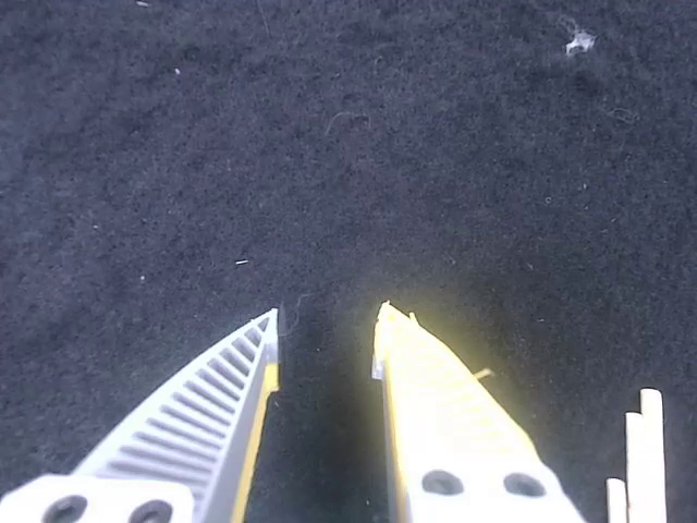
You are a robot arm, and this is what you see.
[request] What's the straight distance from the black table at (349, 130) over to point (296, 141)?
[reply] 1.5 cm
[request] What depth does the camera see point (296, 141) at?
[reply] 13.9 cm
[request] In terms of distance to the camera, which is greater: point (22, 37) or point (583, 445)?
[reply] point (583, 445)
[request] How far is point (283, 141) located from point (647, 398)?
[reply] 14.0 cm
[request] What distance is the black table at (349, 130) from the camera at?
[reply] 14.2 cm
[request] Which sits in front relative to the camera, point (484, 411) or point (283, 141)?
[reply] point (484, 411)
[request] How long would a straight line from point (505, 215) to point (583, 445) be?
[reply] 7.6 cm
